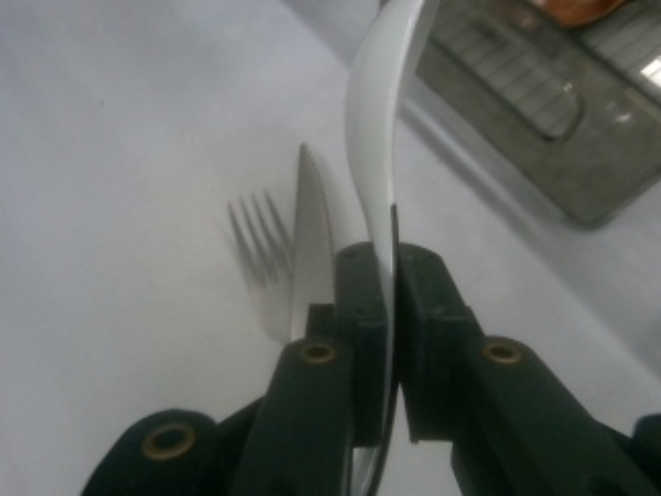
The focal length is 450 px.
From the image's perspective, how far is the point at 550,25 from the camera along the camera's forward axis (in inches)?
5.57

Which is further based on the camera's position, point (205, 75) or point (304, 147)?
point (205, 75)

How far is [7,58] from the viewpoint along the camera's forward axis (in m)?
0.260

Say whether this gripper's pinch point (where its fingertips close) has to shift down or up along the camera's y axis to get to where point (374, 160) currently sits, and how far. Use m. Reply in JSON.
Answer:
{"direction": "up", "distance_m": 0.023}

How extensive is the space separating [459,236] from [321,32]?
14.0 cm

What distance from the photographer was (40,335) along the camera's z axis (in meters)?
0.200

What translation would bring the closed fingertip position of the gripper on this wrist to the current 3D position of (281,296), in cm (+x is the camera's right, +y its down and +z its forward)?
(-3.3, 1.4, 8.4)

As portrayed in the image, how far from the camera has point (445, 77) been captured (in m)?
0.209

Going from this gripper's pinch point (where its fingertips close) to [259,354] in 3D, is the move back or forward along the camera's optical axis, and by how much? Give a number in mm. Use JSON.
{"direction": "forward", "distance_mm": 77}

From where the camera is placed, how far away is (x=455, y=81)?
0.205 metres

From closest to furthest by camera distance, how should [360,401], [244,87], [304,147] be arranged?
[360,401] < [304,147] < [244,87]

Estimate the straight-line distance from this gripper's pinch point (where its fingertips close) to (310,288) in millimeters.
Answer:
78

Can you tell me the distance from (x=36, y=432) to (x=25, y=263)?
3.04 inches

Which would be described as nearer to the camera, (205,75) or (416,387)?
(416,387)

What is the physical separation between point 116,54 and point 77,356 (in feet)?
0.545

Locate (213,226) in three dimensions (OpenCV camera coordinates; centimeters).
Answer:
(-5.4, -1.0, 21.2)

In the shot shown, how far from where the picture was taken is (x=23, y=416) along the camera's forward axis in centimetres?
18.9

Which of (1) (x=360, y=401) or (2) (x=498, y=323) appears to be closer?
(1) (x=360, y=401)

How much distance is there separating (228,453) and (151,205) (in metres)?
0.182

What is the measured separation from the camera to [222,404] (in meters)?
0.183

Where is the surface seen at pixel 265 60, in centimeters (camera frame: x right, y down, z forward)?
(-3.5, -10.1, 24.4)

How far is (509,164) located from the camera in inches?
8.22

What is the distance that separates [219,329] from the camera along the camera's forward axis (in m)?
0.194

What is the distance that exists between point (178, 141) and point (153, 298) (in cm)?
8.2

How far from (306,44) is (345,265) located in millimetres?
195

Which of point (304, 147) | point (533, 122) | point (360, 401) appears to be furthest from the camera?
point (304, 147)

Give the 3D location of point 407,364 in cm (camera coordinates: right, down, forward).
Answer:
(1.4, 2.1, 8.0)
